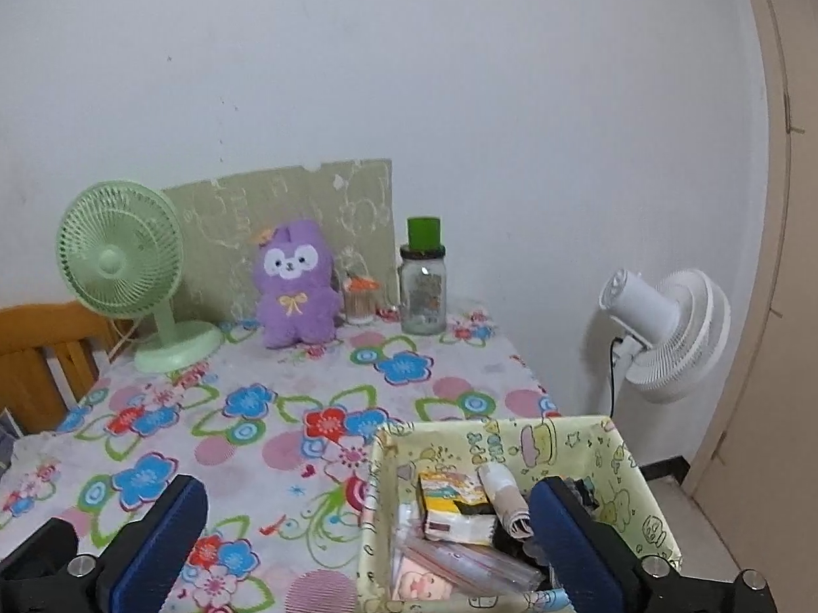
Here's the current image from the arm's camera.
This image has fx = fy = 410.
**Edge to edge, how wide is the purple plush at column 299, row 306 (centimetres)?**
12.2 centimetres

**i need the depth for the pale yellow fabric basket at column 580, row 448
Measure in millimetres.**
298 millimetres

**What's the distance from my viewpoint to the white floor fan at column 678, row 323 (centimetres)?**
59.4 centimetres

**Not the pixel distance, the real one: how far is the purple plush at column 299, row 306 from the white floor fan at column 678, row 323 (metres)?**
0.695 metres

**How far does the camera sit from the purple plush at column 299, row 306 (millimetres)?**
628 millimetres

